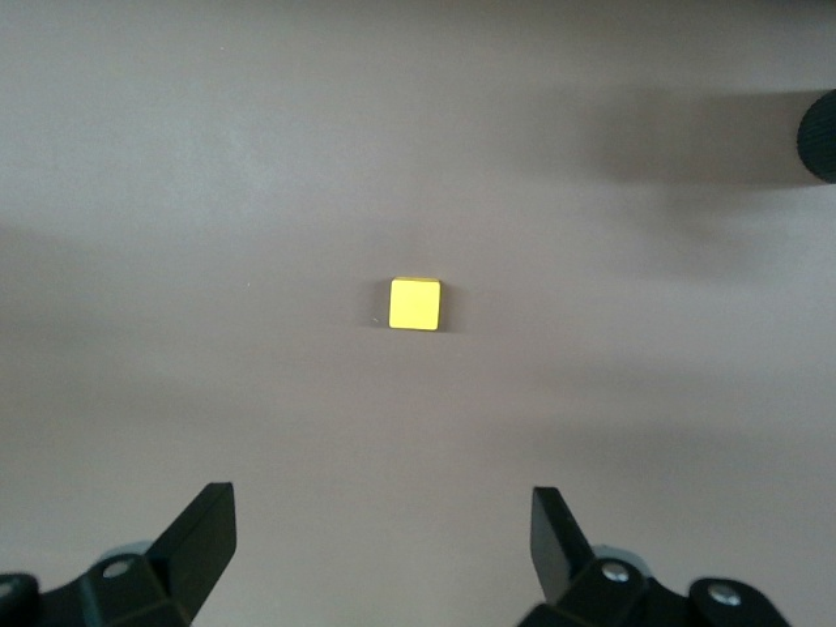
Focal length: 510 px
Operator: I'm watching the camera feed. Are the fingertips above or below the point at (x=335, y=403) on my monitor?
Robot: below
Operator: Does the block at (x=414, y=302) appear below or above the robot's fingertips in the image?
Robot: above
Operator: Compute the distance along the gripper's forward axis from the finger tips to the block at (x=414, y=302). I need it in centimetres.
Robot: 35.9 centimetres
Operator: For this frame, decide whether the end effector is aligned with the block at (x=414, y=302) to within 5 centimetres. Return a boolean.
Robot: true
